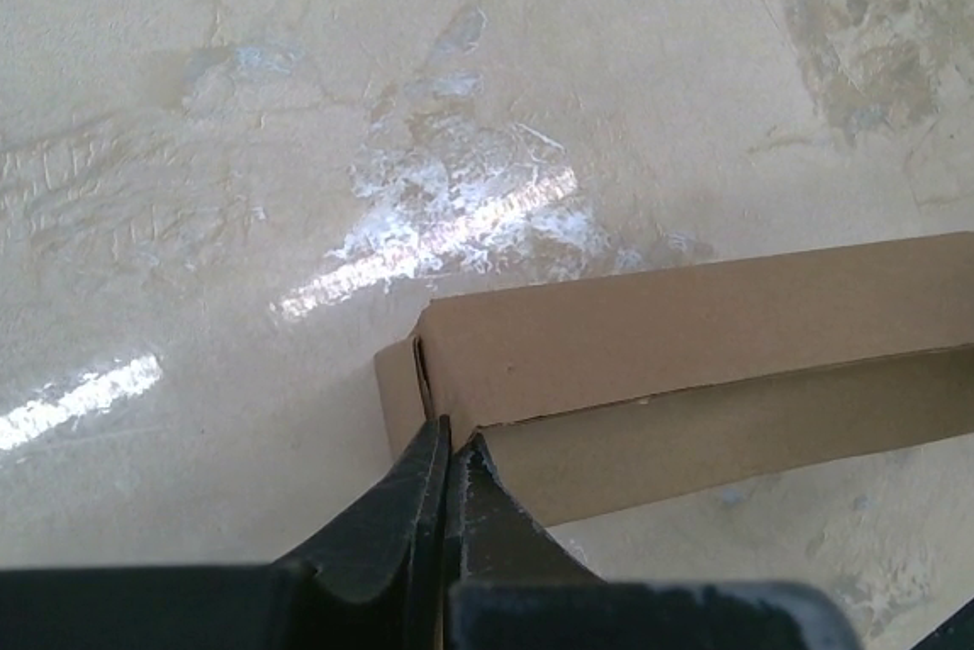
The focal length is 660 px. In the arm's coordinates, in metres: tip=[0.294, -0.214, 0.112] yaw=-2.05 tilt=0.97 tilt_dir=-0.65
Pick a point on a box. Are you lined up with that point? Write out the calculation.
Box: pixel (620, 392)
Spot straight below the gripper: (399, 424)
Gap right in the image ≈ 0.033 m
Gap up in the image ≈ 0.010 m
Image right, in the arm's axes = (cos(yaw), sin(yaw)) = (cos(-2.05), sin(-2.05)) = (-0.461, -0.887)
Image up, in the arm's axes = (-sin(yaw), cos(yaw)) = (0.887, -0.461)
Move = gap right · image right + gap up · image up = 0.033 · (-0.461, -0.887) + 0.010 · (0.887, -0.461) = (-0.006, -0.034) m
New position = tip + move = (0.294, -0.214) + (-0.006, -0.034) = (0.288, -0.248) m
Distance to move = √((-0.006)² + (-0.034)²) = 0.035 m
Lined up (within 0.02 m)? 0.035 ≥ 0.02, so no
